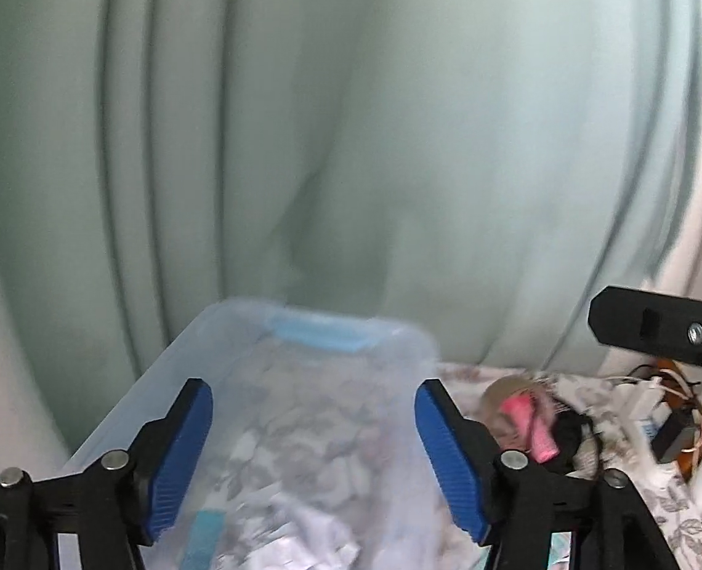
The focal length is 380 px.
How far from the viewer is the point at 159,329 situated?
0.38m

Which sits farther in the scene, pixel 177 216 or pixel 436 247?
pixel 436 247

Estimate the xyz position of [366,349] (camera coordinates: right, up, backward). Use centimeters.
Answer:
(1.5, -6.1, -35.5)

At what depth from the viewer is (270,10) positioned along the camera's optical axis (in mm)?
319

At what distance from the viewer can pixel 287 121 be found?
1.279ft

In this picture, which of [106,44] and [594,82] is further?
[594,82]

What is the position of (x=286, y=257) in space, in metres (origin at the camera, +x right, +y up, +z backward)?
(-0.086, 0.036, -0.498)

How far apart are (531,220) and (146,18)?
457 mm

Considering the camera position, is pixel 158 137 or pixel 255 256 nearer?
pixel 158 137

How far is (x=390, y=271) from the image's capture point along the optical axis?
48.0 centimetres

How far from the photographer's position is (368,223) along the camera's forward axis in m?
0.45

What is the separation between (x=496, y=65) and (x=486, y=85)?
27 millimetres

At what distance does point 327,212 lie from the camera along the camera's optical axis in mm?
454

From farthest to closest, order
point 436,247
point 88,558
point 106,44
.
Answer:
point 436,247
point 106,44
point 88,558

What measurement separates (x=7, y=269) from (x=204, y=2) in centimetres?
30.2

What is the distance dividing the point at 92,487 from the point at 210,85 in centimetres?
37.6

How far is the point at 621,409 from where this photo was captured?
1.422 feet

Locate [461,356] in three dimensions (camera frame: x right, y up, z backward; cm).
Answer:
(16.1, -10.1, -52.5)

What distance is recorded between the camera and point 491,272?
1.549 ft

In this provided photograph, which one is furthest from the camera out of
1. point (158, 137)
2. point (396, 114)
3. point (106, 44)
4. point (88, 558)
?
point (396, 114)

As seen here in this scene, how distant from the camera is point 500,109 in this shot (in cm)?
35.9

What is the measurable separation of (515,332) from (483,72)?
329 mm

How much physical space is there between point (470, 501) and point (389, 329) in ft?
0.85
